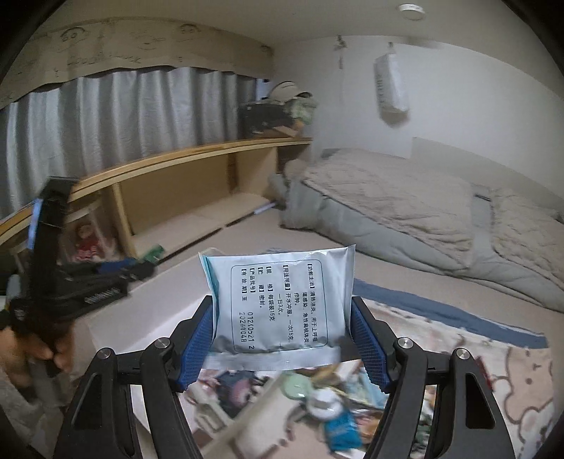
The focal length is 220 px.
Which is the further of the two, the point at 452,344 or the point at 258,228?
the point at 258,228

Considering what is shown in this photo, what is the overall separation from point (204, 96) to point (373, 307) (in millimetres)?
976

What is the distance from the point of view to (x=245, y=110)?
0.928m

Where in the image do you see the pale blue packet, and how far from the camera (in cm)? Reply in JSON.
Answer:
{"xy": [280, 303], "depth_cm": 10.5}

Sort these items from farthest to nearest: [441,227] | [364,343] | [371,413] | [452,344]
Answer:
[441,227]
[452,344]
[371,413]
[364,343]

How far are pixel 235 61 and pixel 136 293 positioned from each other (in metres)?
1.042

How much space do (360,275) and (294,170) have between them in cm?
49.7

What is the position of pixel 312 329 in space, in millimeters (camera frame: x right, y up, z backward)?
(15, -45, -101)

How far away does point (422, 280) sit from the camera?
504 millimetres

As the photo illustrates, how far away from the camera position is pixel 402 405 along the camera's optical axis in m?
0.043

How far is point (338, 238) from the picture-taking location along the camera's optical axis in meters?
0.678

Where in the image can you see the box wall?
(243, 413)

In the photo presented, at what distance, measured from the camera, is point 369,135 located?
2.788ft

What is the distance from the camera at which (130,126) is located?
0.539 m

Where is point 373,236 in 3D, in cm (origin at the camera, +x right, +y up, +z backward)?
(27.6, 1.2, -62.3)

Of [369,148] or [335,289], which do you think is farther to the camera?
[369,148]

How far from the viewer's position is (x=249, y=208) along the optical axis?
2.789ft

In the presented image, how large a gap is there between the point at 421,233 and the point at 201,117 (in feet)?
3.113

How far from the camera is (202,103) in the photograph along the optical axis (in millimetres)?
746
